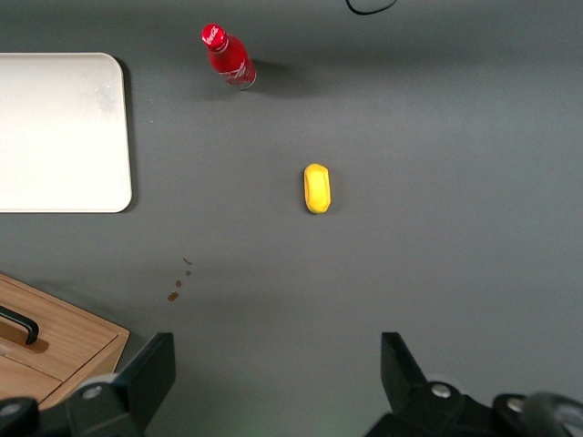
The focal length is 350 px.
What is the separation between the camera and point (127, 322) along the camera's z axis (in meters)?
0.658

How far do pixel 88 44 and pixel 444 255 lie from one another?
0.712 metres

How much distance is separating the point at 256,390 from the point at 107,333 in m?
0.295

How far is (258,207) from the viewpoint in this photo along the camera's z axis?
0.620m

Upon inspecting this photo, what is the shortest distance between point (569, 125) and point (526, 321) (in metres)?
0.361

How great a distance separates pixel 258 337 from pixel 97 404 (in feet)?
1.952

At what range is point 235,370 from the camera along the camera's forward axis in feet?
2.203

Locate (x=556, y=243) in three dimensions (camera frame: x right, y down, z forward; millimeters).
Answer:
(471, 44, 629)

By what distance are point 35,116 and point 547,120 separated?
87.7cm

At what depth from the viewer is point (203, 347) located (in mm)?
664

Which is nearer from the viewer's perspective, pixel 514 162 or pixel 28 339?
pixel 28 339

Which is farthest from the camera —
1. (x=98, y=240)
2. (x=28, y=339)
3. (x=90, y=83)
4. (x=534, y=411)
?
(x=98, y=240)

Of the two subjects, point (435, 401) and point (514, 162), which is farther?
point (514, 162)

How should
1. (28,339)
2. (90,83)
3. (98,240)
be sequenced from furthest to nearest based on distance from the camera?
(98,240), (90,83), (28,339)

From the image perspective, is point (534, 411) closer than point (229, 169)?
Yes

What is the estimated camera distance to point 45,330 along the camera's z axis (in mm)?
568

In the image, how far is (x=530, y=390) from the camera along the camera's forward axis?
26.63 inches

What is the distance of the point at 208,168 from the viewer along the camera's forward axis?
610mm

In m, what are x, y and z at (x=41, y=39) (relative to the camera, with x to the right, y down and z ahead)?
(-0.421, -0.298, 0.577)

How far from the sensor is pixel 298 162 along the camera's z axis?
1.993 ft

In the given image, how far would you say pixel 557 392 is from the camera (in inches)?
26.61

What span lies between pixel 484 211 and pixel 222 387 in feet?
1.930

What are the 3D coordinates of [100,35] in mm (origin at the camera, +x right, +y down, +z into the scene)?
(-323, -304, 575)
